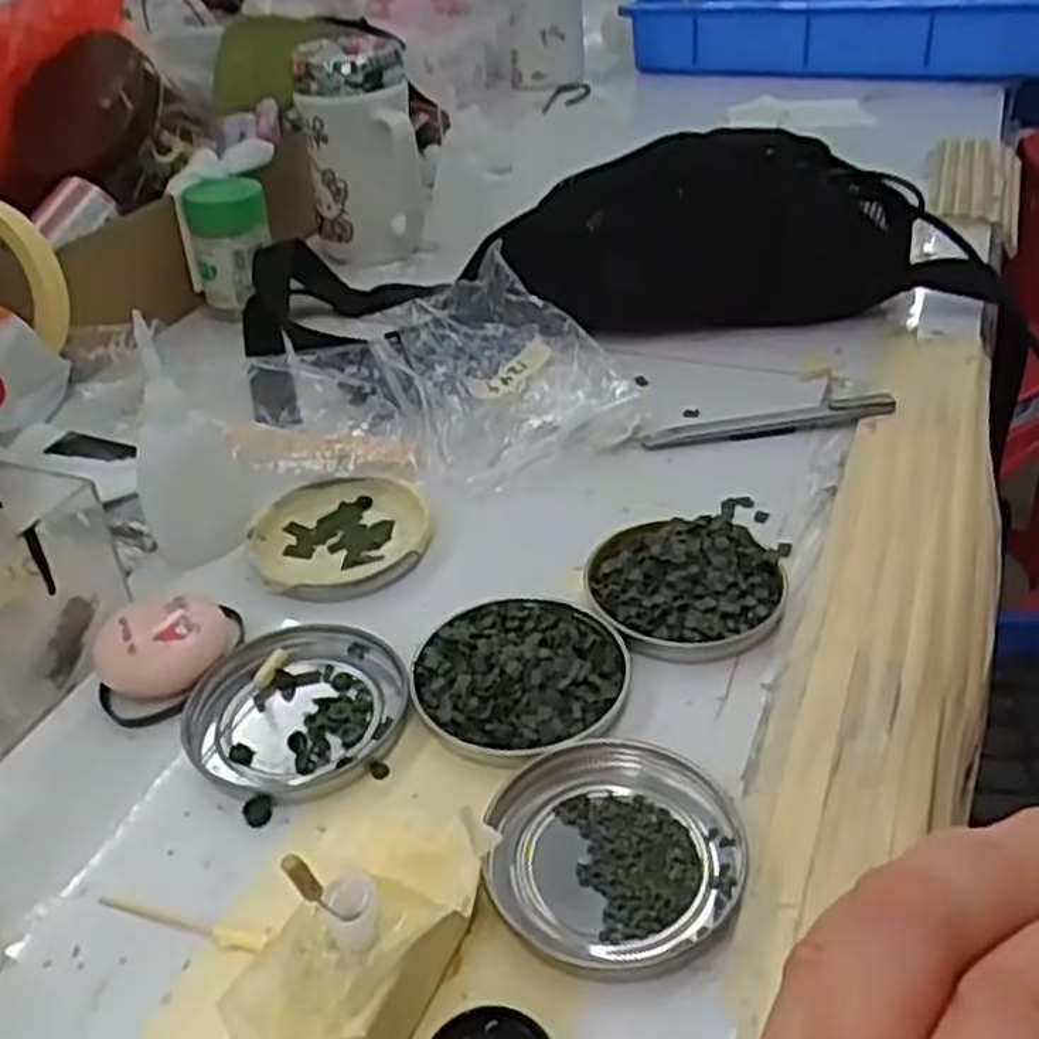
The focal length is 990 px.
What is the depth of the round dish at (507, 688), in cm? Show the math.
Opposite edges: (411, 679), (628, 679)
Real size ≈ 8.0 cm
Apparent size = 628 - 411 = 217 px
Depth = focal length * real size / apparent size = 990 * 8.0 / 217 = 36.5 cm
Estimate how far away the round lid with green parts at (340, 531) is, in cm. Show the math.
Opposite edges: (251, 558), (432, 515)
Real size ≈ 8.4 cm
Apparent size = sqrt((432 - 251)^2 + (558 - 515)^2) = 186 px
Depth = focal length * real size / apparent size = 990 * 8.4 / 186 = 44.7 cm
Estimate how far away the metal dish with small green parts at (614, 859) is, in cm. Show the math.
Opposite edges: (483, 861), (748, 861)
Real size ≈ 8.2 cm
Apparent size = 748 - 483 = 265 px
Depth = focal length * real size / apparent size = 990 * 8.2 / 265 = 30.6 cm
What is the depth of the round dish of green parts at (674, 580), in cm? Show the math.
Opposite edges: (589, 603), (779, 552)
Real size ≈ 8.1 cm
Apparent size = sqrt((779 - 589)^2 + (603 - 552)^2) = 197 px
Depth = focal length * real size / apparent size = 990 * 8.1 / 197 = 40.7 cm
